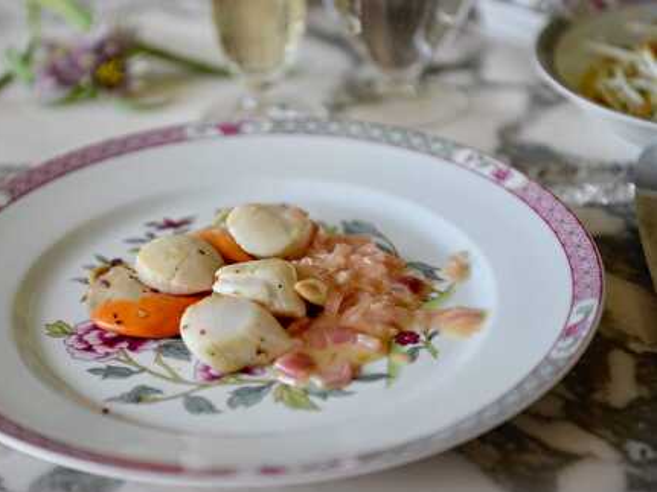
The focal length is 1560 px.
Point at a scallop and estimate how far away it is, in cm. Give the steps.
Location: (233, 334)
Opposite edges: (182, 323), (293, 345)
Size in pixels = √((293 - 182)² + (345 - 323)²) = 113 px
True size ≈ 4.0 cm
Depth = focal length × true size / size in pixels = 1560 × 4.0 / 113 = 55.2 cm
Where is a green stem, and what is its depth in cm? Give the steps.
Location: (177, 60)
Opposite edges: (133, 46), (227, 75)
Size in pixels = √((227 - 133)² + (75 - 46)²) = 98 px
True size ≈ 5.3 cm
Depth = focal length × true size / size in pixels = 1560 × 5.3 / 98 = 84.4 cm
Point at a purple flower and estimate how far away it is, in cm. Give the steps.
Location: (83, 64)
Opposite edges: (35, 78), (133, 46)
Size in pixels = √((133 - 35)² + (78 - 46)²) = 103 px
True size ≈ 5.3 cm
Depth = focal length × true size / size in pixels = 1560 × 5.3 / 103 = 80.3 cm
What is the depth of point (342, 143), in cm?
68.6
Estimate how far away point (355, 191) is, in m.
0.664
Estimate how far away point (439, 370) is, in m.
0.544
